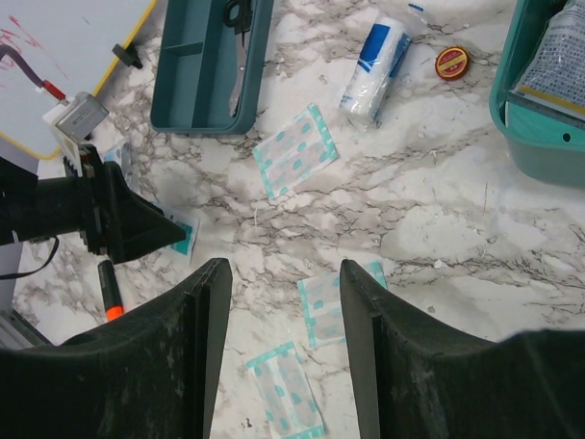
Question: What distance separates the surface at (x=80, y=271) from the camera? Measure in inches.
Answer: About 23.5 in from the camera.

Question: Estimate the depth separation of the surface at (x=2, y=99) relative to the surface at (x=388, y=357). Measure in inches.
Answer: Approximately 19.5 in.

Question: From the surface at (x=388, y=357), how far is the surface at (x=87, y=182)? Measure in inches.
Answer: That's roughly 14.1 in.

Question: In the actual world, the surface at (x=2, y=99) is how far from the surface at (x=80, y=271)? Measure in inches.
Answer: That's roughly 11.1 in.

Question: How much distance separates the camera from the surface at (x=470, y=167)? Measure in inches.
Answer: The camera is 11.6 in from the surface at (x=470, y=167).

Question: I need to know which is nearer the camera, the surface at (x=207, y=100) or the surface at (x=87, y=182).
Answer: The surface at (x=87, y=182) sits closer.

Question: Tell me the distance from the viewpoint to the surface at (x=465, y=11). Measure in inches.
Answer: Around 12.0 in.

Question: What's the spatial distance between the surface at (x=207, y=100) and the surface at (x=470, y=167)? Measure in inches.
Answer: roughly 12.1 in

